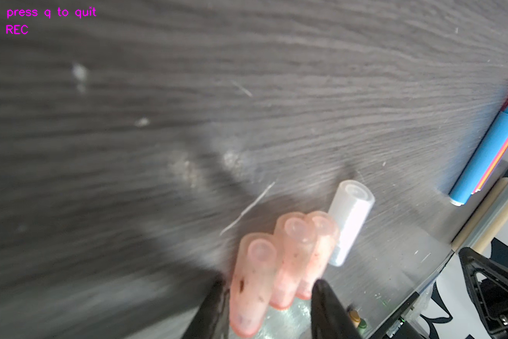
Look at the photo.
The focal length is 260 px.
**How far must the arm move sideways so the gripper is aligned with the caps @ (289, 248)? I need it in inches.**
right by 0.3 in

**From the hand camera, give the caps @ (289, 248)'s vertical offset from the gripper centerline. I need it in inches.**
up by 0.7 in

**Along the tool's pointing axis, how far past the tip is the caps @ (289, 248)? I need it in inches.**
0.2 in

